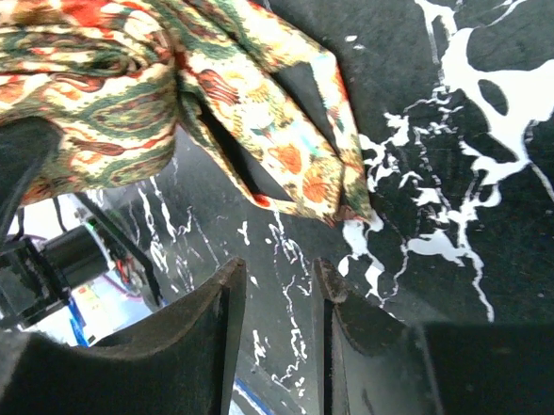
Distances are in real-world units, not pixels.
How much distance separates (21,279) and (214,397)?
0.376 m

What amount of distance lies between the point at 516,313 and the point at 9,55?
0.558ft

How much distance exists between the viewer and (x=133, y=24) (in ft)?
0.460

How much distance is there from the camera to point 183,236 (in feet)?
0.963

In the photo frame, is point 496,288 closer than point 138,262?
Yes

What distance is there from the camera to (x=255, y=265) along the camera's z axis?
0.226 m

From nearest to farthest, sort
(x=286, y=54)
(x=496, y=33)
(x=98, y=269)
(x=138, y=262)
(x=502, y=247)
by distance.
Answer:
(x=496, y=33) → (x=502, y=247) → (x=286, y=54) → (x=138, y=262) → (x=98, y=269)

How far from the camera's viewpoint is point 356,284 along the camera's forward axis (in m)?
0.165

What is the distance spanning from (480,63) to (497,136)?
0.058 feet

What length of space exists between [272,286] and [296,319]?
22 millimetres

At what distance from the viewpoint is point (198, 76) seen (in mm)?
152

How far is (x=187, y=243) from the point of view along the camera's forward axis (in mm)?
291

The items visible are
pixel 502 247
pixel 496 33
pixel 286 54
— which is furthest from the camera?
pixel 286 54

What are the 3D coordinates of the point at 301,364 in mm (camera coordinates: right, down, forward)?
(15, 94, 241)

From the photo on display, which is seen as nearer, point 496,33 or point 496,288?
point 496,33

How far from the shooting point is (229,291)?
0.394 ft

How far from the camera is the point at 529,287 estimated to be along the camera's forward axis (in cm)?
10.6

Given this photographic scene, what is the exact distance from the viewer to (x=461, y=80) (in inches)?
3.80

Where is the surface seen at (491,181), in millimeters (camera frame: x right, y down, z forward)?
(55, -7, 102)

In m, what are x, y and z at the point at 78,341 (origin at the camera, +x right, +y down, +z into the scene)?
(-0.417, 0.283, 0.871)

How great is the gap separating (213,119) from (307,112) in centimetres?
5.2

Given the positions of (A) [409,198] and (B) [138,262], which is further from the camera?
(B) [138,262]
